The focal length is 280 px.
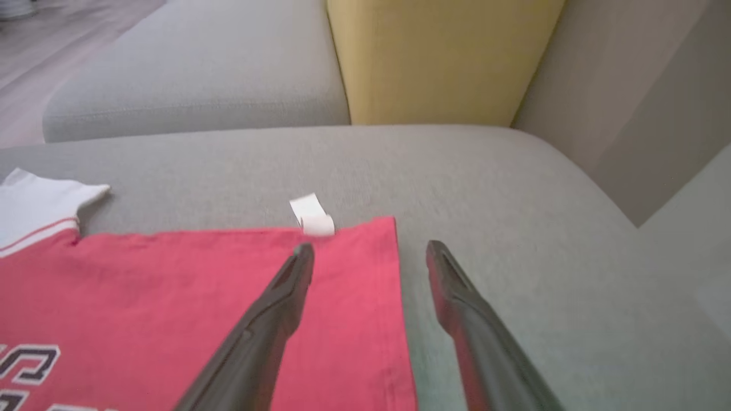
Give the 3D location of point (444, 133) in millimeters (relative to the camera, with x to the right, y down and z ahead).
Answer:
(107, -132, 388)

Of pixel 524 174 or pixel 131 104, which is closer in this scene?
pixel 524 174

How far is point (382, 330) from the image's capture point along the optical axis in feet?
0.593

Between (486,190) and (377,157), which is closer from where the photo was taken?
(486,190)

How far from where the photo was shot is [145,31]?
2.099ft

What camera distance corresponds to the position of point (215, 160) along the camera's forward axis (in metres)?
0.308

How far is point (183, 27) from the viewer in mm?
650

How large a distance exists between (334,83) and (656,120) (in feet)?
1.709

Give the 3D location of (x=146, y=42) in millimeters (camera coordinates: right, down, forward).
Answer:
(-478, -405, 586)

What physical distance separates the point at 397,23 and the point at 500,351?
450 mm

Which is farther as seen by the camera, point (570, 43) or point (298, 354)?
point (570, 43)

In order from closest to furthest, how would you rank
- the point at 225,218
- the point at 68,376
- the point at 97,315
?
the point at 68,376, the point at 97,315, the point at 225,218

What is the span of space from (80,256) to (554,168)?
1.594 ft

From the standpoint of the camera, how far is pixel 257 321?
0.075 m

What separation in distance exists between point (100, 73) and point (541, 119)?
32.11 inches

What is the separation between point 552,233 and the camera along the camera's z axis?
0.866 ft

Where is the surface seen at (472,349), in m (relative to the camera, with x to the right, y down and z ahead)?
(0.025, 0.029, 0.067)

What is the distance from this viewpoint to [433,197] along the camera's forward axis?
0.284 m

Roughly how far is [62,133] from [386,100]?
567mm

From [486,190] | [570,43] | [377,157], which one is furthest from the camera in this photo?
[570,43]

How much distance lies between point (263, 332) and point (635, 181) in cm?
60.4

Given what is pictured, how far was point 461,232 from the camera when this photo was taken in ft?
0.839

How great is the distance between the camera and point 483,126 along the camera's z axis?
0.429 metres
